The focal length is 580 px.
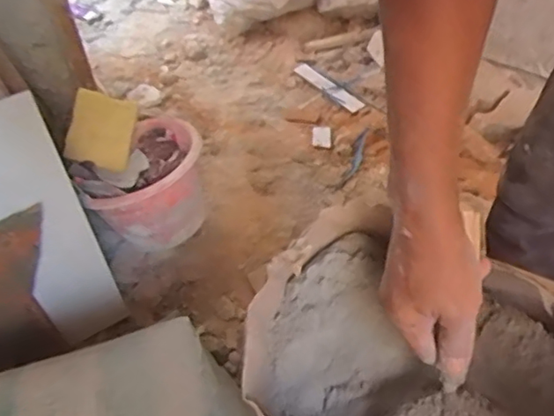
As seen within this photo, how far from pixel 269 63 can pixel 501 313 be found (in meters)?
1.15

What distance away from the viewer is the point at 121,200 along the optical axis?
897 millimetres

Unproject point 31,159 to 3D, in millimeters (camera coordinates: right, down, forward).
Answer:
(-353, -69, 845)

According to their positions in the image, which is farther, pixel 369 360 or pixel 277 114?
pixel 277 114

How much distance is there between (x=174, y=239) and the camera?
102.8 cm

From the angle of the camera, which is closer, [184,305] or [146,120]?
[184,305]

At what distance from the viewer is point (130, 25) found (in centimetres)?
169.5

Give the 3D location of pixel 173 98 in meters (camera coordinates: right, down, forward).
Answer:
(-0.261, -0.276, 1.473)

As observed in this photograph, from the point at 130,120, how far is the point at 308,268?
0.65m

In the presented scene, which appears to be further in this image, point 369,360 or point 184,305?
point 184,305

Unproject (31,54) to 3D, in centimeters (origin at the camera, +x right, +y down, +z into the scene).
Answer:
(-43.1, -27.0, 103.2)

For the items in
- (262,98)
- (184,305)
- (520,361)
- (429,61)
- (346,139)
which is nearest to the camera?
(429,61)

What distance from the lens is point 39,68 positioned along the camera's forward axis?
104.9cm

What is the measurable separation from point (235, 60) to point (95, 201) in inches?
30.36

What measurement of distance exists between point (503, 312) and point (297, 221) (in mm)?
650

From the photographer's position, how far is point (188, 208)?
1006 millimetres

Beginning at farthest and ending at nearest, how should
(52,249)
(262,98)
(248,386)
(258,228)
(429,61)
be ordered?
(262,98), (258,228), (52,249), (248,386), (429,61)

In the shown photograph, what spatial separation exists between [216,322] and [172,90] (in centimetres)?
75.5

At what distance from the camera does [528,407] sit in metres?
0.46

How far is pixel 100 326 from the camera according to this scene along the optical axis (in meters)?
0.93

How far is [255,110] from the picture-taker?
1.42 meters

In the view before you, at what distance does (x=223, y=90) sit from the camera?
1481 millimetres

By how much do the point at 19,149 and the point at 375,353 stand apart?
57.9 centimetres
